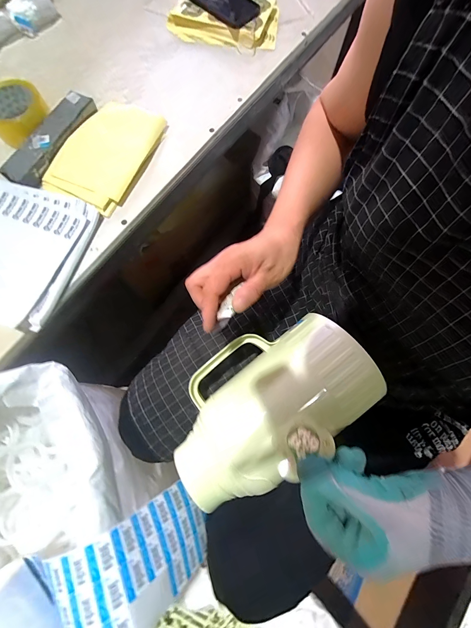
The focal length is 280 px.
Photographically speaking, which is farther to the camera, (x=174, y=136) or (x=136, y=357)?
(x=136, y=357)

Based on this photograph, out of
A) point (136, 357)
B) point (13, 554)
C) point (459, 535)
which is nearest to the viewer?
point (459, 535)

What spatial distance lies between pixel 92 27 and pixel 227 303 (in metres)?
0.715

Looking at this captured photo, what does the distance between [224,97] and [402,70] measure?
1.474ft

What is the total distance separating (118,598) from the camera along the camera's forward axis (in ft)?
0.959

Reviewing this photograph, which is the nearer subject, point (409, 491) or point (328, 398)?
point (409, 491)

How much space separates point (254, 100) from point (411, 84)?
1.500 feet

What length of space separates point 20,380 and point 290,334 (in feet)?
1.146

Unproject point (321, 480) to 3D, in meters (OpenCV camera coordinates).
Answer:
(0.068, 0.132, 0.222)

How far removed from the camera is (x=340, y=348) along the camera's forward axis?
312 millimetres

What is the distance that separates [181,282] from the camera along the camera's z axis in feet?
3.002

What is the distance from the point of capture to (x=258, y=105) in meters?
0.581

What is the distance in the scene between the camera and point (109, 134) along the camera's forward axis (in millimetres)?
507

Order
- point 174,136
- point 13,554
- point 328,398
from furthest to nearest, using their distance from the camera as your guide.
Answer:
point 174,136 → point 13,554 → point 328,398

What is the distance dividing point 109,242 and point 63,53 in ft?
1.498

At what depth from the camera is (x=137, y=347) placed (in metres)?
0.897

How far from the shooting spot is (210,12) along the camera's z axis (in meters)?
0.575

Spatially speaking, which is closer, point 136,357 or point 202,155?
point 202,155

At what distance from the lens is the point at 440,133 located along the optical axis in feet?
0.622

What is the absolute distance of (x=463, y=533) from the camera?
0.188 m

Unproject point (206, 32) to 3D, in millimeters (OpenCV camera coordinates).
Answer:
(-60, -583, 578)

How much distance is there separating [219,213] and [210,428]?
688 mm

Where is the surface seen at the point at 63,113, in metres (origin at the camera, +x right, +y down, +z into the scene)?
(-0.309, -0.359, 0.500)
